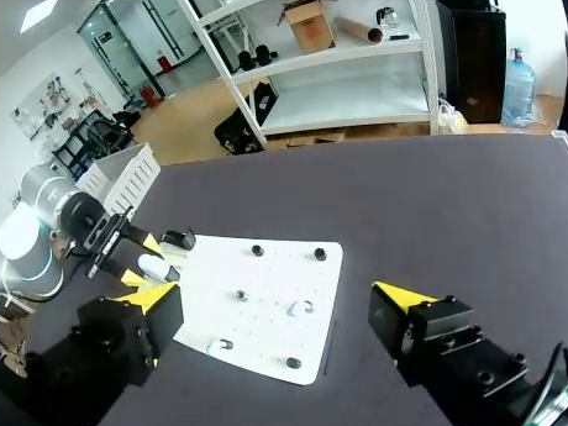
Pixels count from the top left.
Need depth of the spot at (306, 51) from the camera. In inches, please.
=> Around 45.3 in.
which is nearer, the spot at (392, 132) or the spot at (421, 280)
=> The spot at (421, 280).
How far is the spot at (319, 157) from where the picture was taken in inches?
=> Around 15.7 in.
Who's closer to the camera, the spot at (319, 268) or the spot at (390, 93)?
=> The spot at (319, 268).
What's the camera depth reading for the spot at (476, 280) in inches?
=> Around 8.1 in.
